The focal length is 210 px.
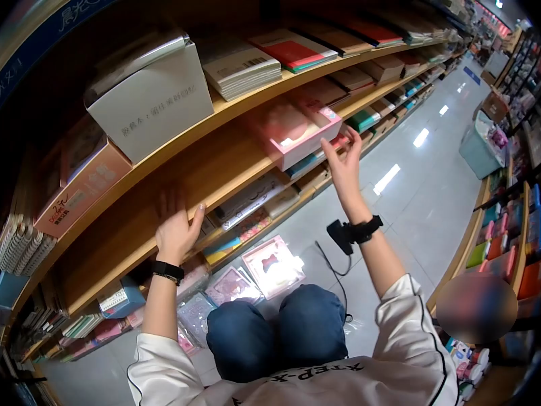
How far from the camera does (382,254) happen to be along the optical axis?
1.023 ft

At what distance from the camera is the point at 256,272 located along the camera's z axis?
2.435ft

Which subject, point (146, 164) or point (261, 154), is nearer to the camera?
point (146, 164)

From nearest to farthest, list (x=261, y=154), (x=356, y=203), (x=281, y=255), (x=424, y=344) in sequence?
(x=424, y=344) → (x=356, y=203) → (x=261, y=154) → (x=281, y=255)

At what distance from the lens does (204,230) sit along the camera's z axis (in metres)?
0.534

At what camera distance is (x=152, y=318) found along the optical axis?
0.258m

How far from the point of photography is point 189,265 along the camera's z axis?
0.698 m

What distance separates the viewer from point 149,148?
0.671ft

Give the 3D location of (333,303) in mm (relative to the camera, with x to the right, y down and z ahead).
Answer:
(145, 230, 424)

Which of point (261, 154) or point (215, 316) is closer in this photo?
point (261, 154)

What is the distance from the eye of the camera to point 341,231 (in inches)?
14.70

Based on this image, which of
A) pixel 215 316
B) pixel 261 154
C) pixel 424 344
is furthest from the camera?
pixel 215 316

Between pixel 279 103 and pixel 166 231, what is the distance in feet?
1.168

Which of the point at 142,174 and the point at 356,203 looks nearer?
the point at 142,174

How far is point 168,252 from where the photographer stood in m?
0.333

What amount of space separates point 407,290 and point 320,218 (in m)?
0.663

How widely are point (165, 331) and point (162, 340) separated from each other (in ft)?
0.065

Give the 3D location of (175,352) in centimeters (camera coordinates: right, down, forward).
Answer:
(-14.6, 23.4, 23.6)

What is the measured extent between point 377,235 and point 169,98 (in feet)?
1.173

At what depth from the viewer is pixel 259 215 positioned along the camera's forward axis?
767 mm

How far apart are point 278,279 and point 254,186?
364 millimetres

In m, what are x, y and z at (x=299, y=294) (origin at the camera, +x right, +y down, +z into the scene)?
(0.069, 0.211, 0.446)

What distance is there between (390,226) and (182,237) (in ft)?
3.031
